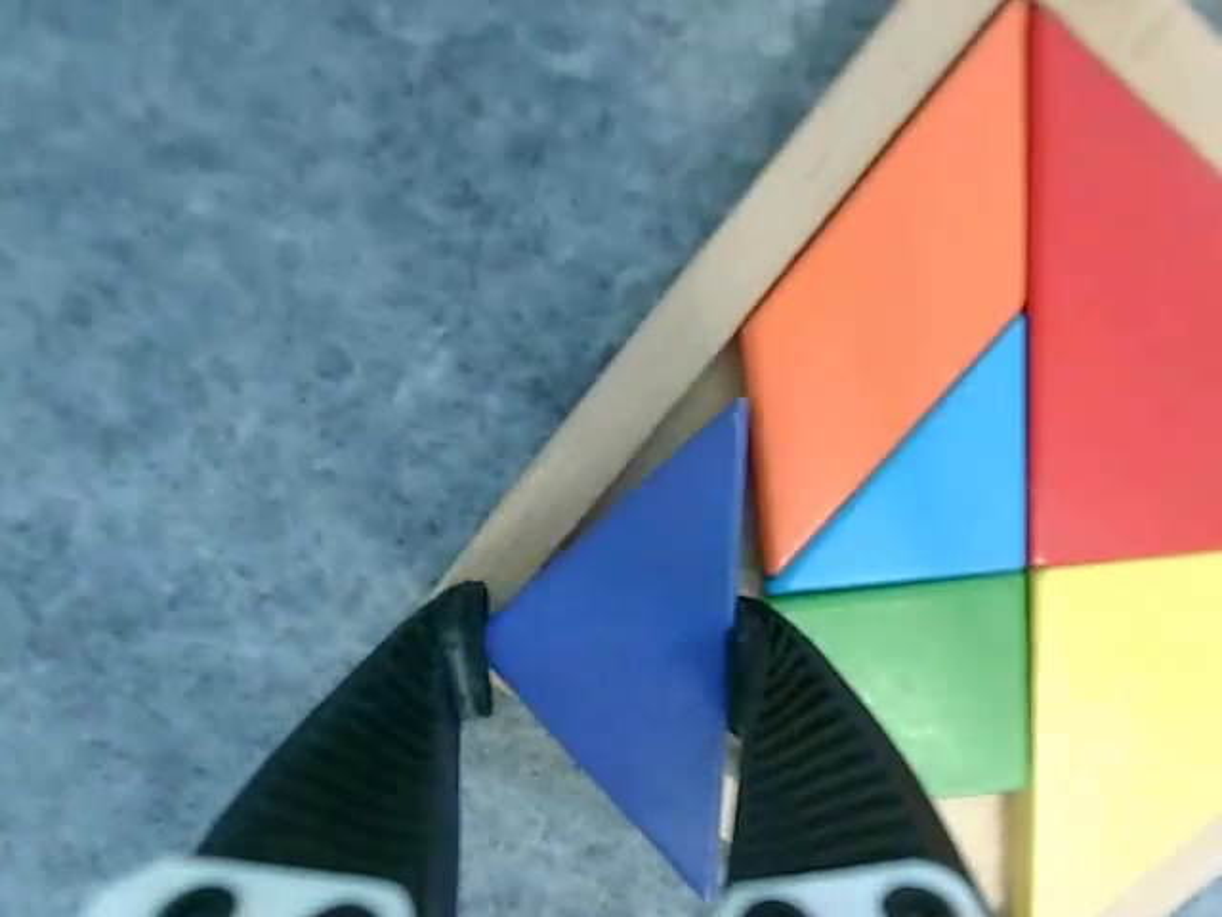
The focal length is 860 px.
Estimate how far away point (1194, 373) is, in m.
0.11
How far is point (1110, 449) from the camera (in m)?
0.11
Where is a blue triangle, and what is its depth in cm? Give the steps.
Location: (608, 644)
Opposite edges: (487, 633), (725, 649)
Apparent size = √((725 − 487)² + (649 − 633)²) = 239 px
Physical size ≈ 3.0 cm
Depth = focal length × physical size ÷ apparent size = 860 × 3.0 ÷ 239 = 10.8 cm
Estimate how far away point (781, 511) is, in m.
0.11
